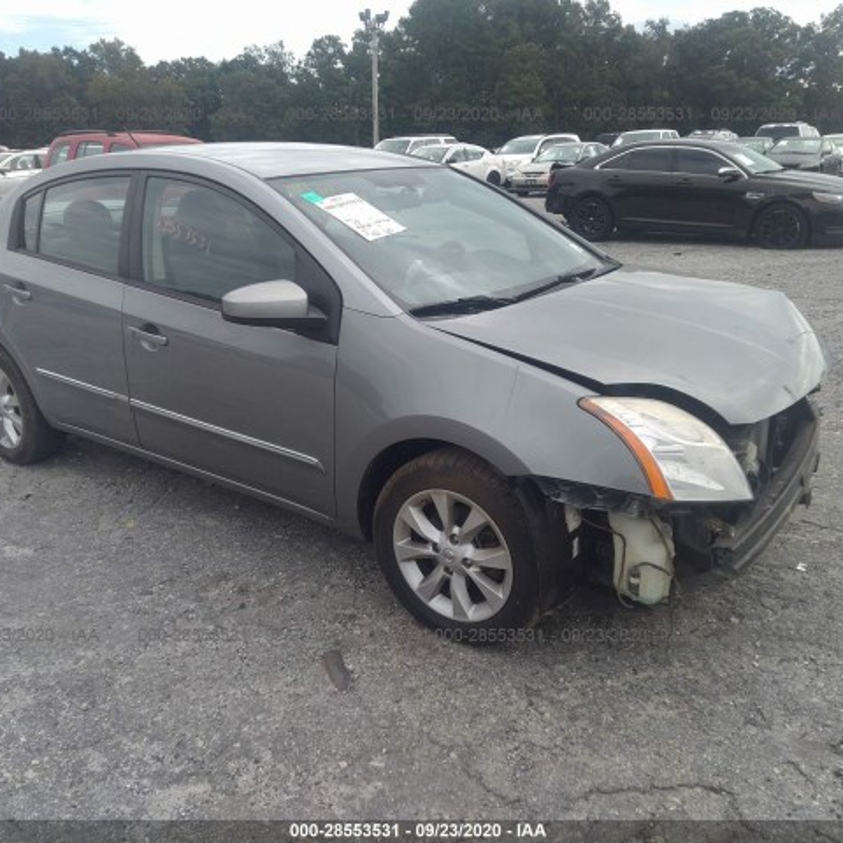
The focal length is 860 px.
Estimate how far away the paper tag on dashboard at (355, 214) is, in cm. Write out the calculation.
Edges: (315, 202), (406, 229)
Real span ≈ 37.3 cm
Span in the image = √((406 − 315)² + (229 − 202)²) = 95 px
Depth = focal length × real span ÷ span in the image = 860 × 37.3 ÷ 95 = 337.7 cm
